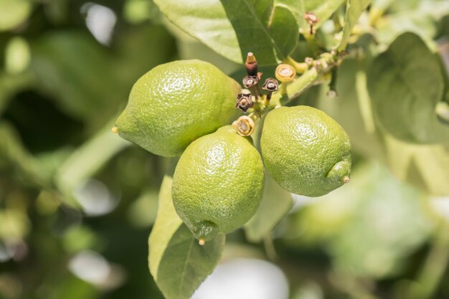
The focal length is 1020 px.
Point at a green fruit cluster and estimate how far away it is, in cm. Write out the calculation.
Position in the image: (228, 153)
Endpoints: (125, 110), (342, 183)
Size in pixels = √((342 − 125)² + (183 − 110)²) = 229 px
Real size ≈ 12.8 cm
Distance from the camera = focal length × real size / size in pixels = 1020 × 12.8 / 229 = 57.0 cm
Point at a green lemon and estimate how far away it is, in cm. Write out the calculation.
Position in the image: (177, 105)
Endpoints: (118, 133), (234, 81)
Size in pixels = √((234 − 118)² + (133 − 81)²) = 127 px
Real size ≈ 7.3 cm
Distance from the camera = focal length × real size / size in pixels = 1020 × 7.3 / 127 = 58.6 cm
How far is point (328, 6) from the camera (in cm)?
64.0
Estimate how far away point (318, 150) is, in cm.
55.9
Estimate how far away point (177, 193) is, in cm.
56.4
